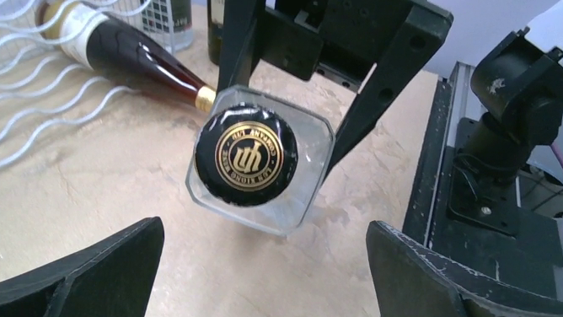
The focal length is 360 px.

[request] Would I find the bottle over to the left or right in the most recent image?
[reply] left
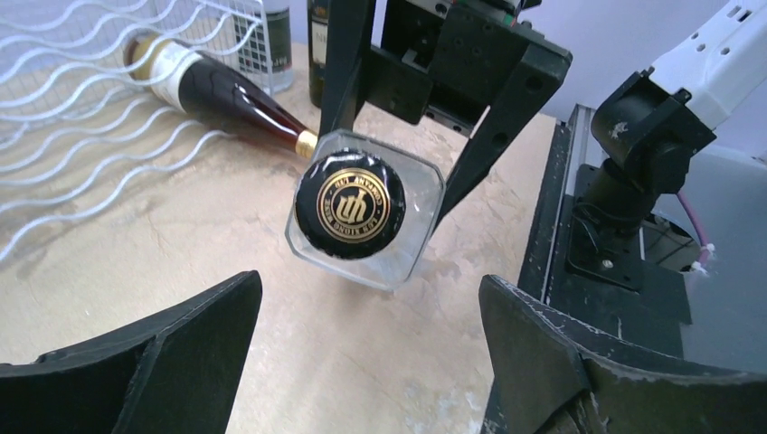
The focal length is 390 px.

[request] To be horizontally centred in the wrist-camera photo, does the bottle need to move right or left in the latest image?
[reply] right
